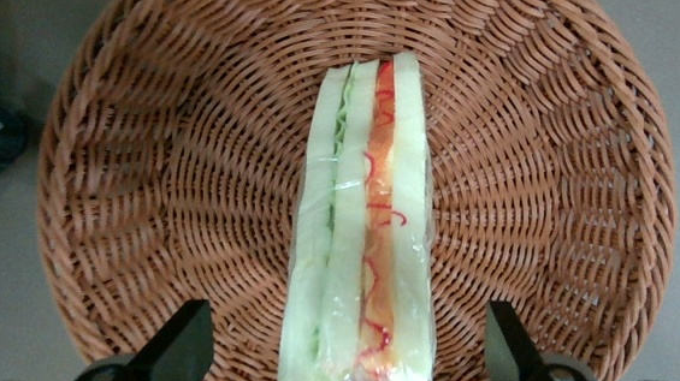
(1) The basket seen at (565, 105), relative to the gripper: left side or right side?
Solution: right
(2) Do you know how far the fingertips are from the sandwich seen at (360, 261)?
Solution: 1.6 cm
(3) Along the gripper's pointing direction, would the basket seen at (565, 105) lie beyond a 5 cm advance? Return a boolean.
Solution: true
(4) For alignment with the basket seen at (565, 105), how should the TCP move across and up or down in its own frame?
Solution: 10.0 cm right, then 6.7 cm up
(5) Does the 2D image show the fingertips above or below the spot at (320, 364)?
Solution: above
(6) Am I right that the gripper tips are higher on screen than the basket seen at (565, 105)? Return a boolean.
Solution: false
